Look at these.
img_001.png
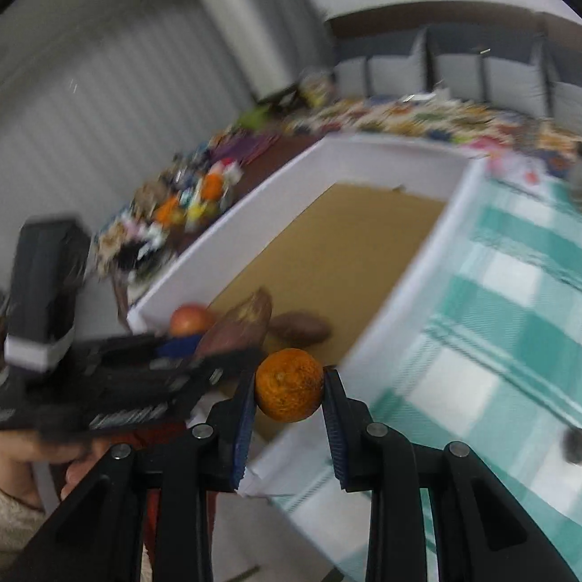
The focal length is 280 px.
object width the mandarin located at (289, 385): 1.1 in
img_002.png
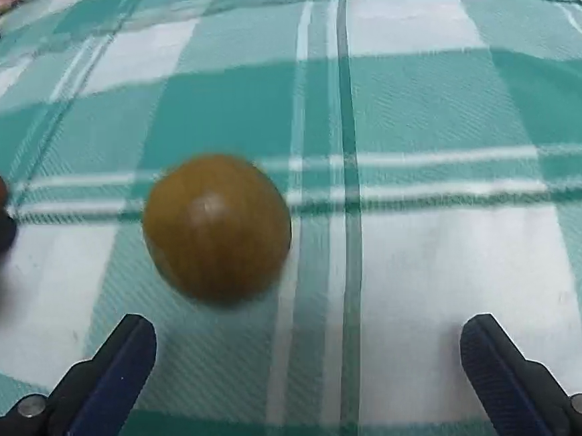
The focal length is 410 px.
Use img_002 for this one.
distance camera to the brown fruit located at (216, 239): 4.4 in
